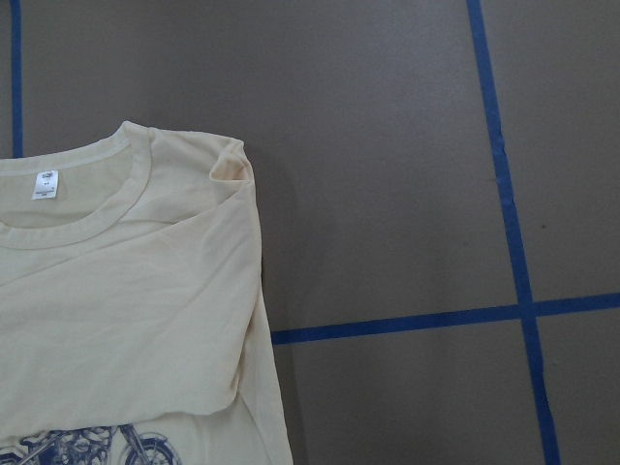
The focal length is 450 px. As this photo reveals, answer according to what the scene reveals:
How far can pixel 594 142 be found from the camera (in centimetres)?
32.0

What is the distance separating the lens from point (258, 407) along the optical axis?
12.51 inches

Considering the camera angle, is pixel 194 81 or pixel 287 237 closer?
pixel 287 237

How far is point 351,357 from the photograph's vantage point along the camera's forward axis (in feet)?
1.07

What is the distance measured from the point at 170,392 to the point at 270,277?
0.11 meters

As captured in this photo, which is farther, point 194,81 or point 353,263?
point 194,81

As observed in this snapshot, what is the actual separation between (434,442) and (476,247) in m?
0.14

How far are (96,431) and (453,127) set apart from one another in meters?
0.36

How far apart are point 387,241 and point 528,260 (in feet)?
0.33

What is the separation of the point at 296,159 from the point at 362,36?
112 millimetres

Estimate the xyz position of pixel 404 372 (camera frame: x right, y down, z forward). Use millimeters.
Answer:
(66, 101, 320)

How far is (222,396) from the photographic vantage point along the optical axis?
31.5 cm

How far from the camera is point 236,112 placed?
36.6 centimetres

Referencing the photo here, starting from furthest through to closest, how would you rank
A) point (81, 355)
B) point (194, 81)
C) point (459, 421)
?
point (194, 81) → point (81, 355) → point (459, 421)

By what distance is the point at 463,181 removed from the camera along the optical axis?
33.1 centimetres

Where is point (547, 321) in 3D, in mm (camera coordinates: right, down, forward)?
(163, 62, 309)

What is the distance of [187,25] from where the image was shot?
384mm

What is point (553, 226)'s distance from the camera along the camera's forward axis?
0.32m

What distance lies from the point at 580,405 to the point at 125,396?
1.059 feet

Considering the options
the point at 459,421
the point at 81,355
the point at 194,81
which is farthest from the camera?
the point at 194,81

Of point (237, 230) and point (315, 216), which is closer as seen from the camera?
point (237, 230)

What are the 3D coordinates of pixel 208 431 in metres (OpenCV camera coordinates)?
(-0.075, 0.147, 0.328)

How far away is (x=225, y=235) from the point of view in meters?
0.33
